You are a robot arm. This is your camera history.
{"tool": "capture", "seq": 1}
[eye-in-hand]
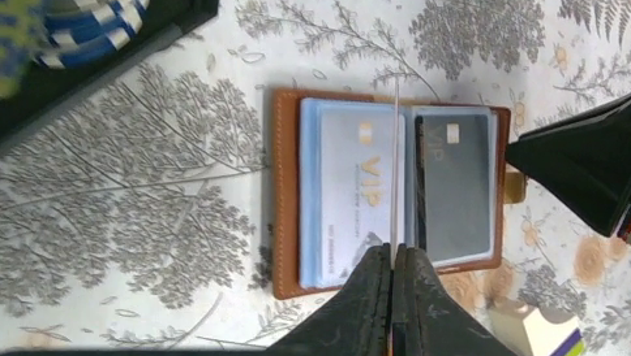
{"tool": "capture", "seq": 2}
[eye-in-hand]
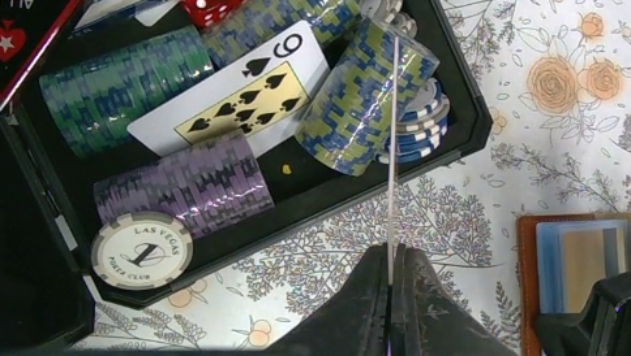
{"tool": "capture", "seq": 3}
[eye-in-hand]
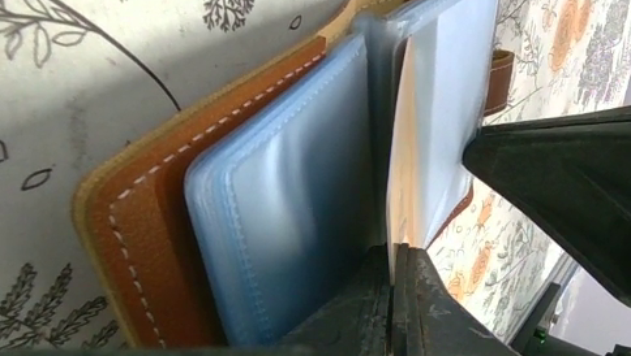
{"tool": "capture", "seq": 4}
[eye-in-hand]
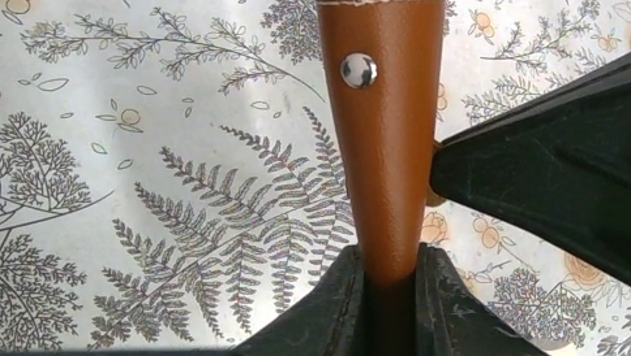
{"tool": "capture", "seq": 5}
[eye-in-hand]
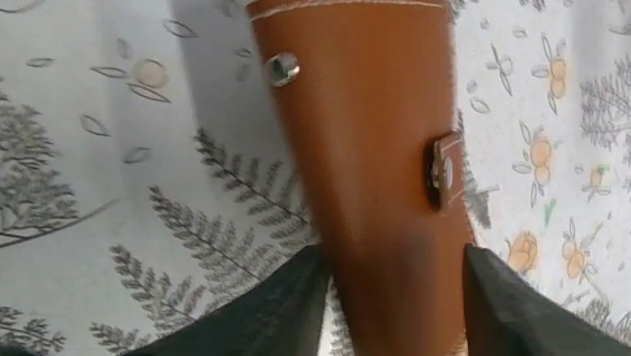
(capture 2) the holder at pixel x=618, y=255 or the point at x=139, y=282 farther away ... The holder at pixel x=618, y=255.
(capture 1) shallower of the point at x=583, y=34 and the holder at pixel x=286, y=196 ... The holder at pixel x=286, y=196.
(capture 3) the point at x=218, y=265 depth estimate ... 9.1 cm.
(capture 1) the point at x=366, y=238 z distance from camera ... 30.2 cm.
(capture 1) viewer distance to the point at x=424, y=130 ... 31.3 cm.
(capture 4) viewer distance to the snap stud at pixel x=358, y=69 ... 10.3 cm.
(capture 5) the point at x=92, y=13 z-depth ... 14.6 cm.
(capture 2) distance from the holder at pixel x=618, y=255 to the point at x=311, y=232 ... 18.9 cm.
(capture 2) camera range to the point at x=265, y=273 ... 31.9 cm.
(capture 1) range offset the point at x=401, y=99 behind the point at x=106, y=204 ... 7.1 cm.
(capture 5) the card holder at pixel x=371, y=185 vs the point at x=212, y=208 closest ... The card holder at pixel x=371, y=185.
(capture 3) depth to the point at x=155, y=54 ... 9.4 cm.
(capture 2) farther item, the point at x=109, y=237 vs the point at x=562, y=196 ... The point at x=562, y=196.
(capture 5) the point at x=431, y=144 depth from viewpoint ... 14.1 cm.
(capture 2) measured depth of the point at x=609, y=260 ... 32.4 cm.
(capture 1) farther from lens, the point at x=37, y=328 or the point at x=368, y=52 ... The point at x=368, y=52.
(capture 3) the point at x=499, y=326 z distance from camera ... 37.9 cm.
